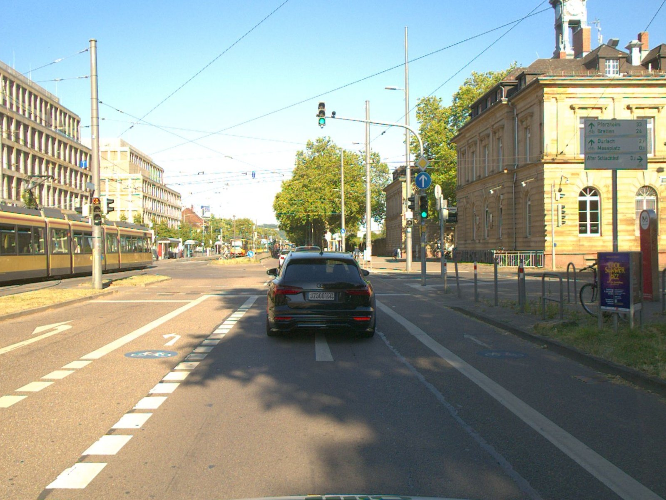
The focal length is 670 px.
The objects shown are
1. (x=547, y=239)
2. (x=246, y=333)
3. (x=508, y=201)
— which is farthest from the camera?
(x=508, y=201)

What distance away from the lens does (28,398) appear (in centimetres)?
669

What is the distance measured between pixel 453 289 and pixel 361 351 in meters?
13.1

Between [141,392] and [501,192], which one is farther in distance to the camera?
[501,192]

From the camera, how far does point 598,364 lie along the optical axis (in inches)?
346

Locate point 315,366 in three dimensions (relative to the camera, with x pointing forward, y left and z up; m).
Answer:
(8.79, 0.23, -1.45)

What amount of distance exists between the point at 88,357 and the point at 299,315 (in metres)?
3.14

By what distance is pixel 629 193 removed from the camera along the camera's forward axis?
39130 millimetres

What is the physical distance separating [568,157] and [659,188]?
225 inches

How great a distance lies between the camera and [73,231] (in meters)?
36.3

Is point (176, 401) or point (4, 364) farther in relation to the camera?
point (4, 364)

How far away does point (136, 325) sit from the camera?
12930mm

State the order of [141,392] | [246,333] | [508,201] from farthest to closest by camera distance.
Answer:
[508,201] → [246,333] → [141,392]

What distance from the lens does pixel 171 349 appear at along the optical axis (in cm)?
1006

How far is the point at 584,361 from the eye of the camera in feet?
30.2

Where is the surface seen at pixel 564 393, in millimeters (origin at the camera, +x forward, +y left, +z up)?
(7216, -2464, -1453)

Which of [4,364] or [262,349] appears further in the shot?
[262,349]

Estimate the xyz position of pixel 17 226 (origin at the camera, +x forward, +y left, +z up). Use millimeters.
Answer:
(28788, 13628, 985)

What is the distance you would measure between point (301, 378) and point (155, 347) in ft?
10.8

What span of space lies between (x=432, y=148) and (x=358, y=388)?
74.0 metres

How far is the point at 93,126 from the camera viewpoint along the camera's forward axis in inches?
955

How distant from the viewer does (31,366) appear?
338 inches

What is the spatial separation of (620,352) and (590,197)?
108 feet
